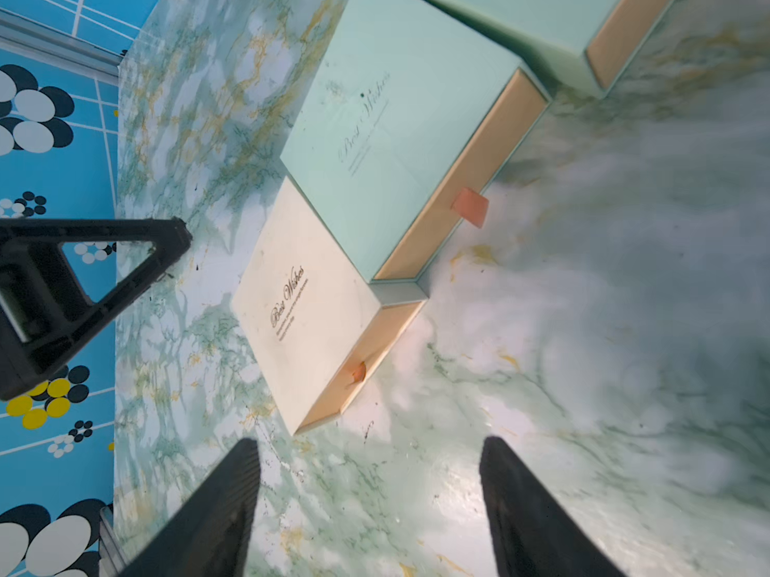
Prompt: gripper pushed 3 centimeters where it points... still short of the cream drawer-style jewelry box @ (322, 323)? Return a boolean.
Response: True

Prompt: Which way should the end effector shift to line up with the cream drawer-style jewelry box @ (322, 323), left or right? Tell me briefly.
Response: Looks like left.

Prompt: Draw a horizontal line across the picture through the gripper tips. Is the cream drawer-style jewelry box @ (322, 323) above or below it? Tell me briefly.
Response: In the picture, the cream drawer-style jewelry box @ (322, 323) is above the gripper tips.

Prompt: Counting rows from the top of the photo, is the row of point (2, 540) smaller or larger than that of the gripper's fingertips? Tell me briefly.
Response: The row number is larger for point (2, 540).

